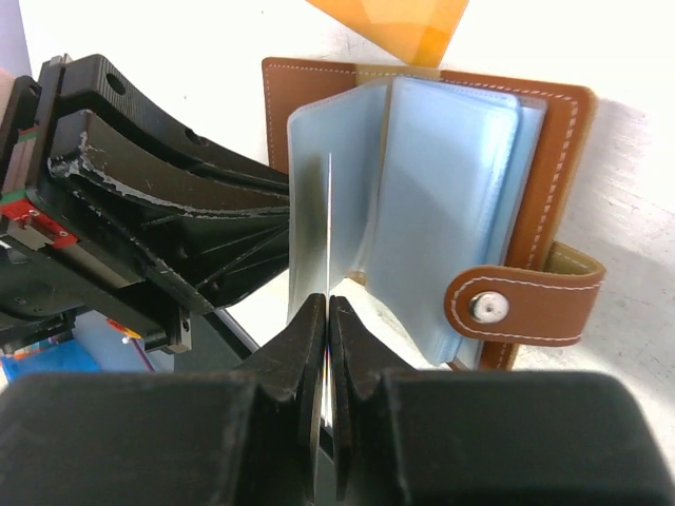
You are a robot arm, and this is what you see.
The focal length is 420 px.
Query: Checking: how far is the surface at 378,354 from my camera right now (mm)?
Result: 90 mm.
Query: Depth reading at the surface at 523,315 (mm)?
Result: 115 mm.
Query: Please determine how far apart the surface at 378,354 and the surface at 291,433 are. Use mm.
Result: 42 mm.
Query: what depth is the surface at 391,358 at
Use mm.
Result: 89 mm.
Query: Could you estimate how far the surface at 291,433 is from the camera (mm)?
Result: 51 mm.
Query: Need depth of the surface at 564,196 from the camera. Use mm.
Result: 112 mm.
